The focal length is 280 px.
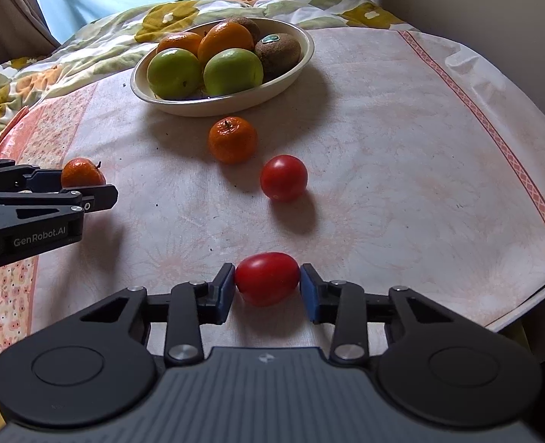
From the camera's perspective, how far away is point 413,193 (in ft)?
0.632

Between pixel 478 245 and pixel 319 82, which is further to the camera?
pixel 319 82

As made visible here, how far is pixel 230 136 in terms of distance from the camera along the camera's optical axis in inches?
7.70

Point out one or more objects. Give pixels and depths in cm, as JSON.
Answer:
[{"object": "oval red tomato", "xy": [267, 278], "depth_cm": 13.2}, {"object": "counter", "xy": [394, 152], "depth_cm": 21.3}]

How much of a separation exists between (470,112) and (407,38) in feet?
0.533

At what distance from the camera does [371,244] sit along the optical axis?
0.177m

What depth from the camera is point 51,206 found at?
0.116m

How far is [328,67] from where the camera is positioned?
280 millimetres

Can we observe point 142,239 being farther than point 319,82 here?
No

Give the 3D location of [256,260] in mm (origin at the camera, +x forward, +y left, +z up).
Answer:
(138, 8, -19)

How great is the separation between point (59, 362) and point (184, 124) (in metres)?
0.241

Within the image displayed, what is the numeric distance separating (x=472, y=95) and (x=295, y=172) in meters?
0.262

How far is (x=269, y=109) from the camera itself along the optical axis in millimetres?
248

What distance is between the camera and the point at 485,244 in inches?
6.53

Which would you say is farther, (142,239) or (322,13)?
(322,13)

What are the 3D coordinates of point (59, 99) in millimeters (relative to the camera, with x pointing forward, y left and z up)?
(320, 337, 187)

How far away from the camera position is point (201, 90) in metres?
0.262

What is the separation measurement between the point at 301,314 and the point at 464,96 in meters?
0.299
